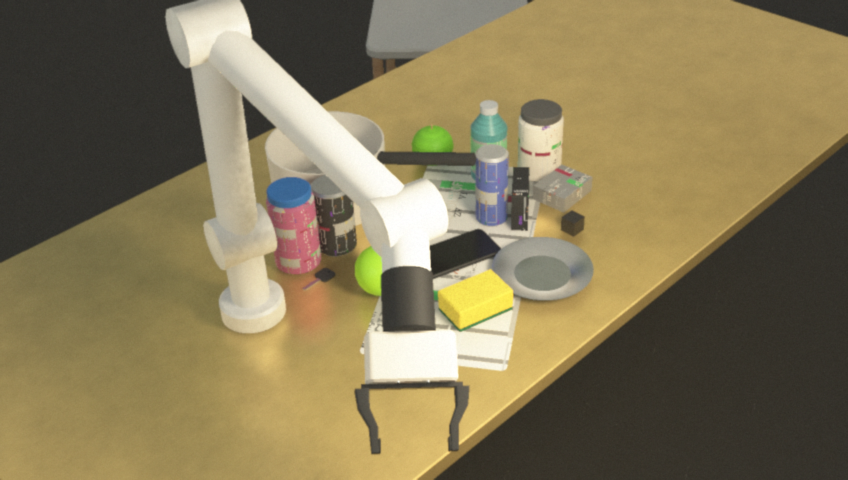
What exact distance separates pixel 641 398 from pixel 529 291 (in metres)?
0.868

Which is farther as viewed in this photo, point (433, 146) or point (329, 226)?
point (433, 146)

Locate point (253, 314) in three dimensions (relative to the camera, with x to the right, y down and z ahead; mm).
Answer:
(-250, 109, 1510)

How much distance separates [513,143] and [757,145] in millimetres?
445

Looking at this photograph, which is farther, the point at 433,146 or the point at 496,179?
the point at 433,146

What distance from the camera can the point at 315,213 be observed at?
1600mm

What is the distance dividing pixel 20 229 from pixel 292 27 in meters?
1.402

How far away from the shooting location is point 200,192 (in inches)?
72.05

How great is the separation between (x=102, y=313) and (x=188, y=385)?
0.226 metres

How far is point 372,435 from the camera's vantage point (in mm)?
1141

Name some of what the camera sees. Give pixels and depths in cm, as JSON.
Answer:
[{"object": "block", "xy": [572, 223], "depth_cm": 167.6}, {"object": "can", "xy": [491, 185], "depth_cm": 166.2}]

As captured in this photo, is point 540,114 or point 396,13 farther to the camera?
point 396,13

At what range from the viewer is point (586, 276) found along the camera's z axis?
1585 millimetres

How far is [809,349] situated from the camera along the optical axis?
2426 millimetres

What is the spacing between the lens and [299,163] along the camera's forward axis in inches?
72.70

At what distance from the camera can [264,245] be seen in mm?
1461

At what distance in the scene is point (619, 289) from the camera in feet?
5.184

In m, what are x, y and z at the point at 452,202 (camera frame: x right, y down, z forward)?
(0.049, -0.065, 1.778)
